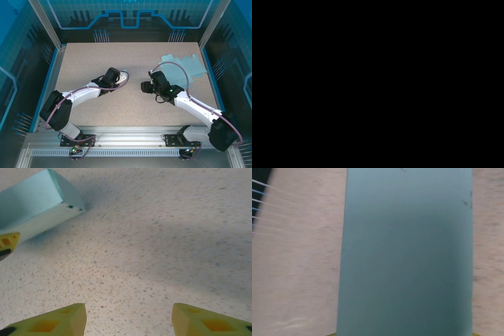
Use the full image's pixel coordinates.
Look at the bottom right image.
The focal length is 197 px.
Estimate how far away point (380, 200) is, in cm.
6.2
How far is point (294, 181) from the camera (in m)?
0.34
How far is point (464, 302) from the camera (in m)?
0.06
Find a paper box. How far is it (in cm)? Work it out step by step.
Pixel: (403, 261)
Opposite edges: (340, 265), (472, 267)
Span in the image = sqrt((472 - 340)**2 + (267 - 265)**2) = 132 px
Real span ~ 4.0 cm
Distance from the camera = focal length * real span / span in the image = 197 * 4.0 / 132 = 6.0 cm
